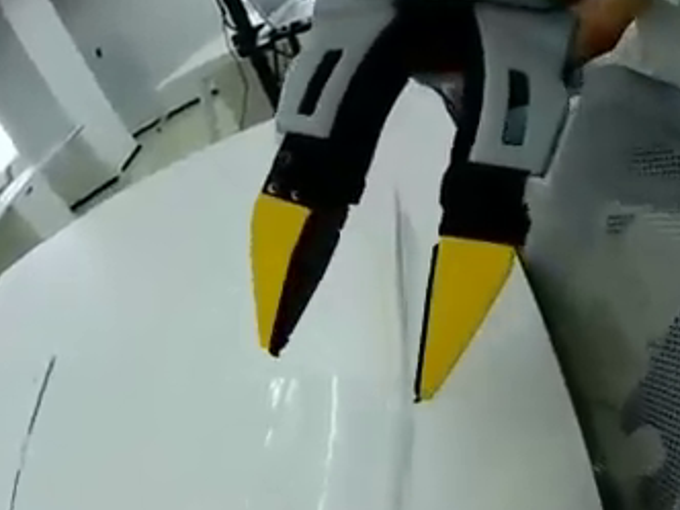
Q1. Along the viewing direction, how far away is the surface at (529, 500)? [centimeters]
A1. 19.0 centimeters

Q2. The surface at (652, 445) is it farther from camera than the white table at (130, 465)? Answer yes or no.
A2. no

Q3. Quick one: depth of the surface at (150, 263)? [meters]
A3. 0.547 meters

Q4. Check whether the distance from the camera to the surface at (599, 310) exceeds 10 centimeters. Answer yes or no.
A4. yes

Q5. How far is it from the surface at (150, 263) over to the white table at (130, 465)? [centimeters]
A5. 29.7 centimeters

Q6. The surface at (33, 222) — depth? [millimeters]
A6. 2454 millimeters

